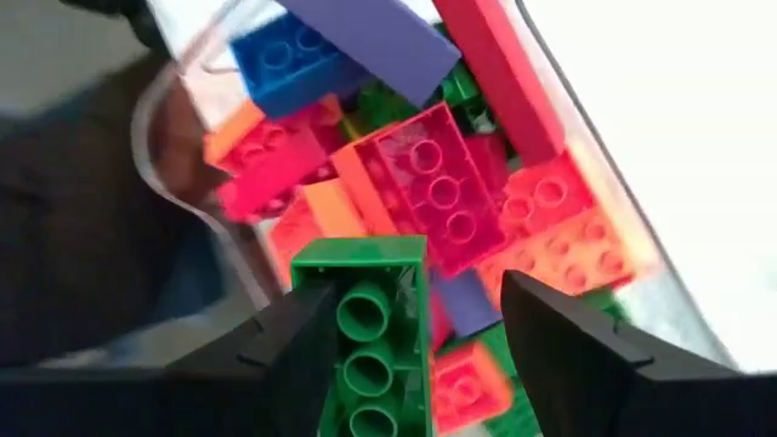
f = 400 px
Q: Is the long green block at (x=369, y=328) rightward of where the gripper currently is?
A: No
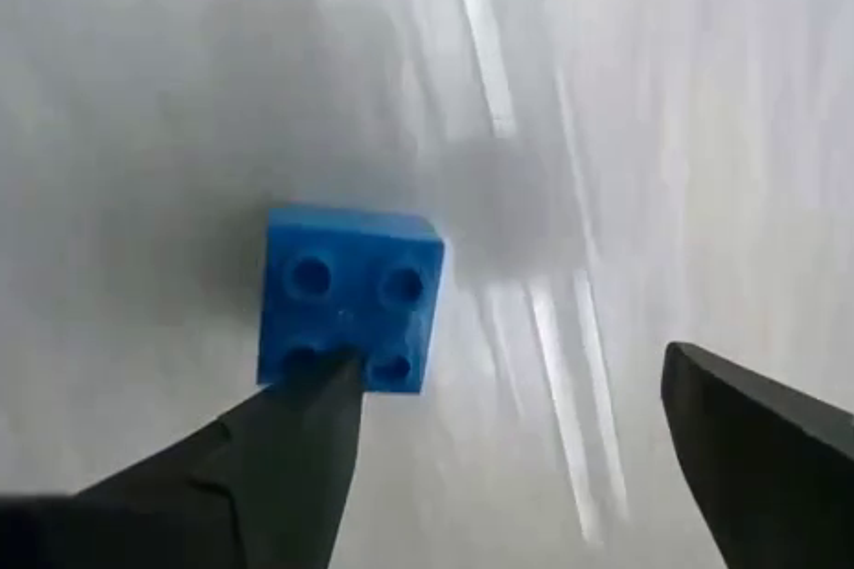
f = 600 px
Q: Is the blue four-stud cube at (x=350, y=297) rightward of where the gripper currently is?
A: No
